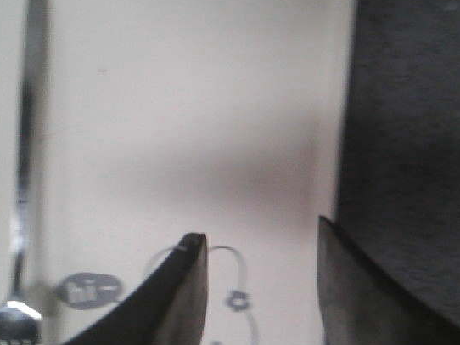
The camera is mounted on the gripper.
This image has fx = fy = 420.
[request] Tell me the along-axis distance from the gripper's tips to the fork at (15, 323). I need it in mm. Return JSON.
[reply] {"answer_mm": 49}
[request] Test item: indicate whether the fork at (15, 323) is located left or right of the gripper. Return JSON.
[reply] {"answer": "left"}
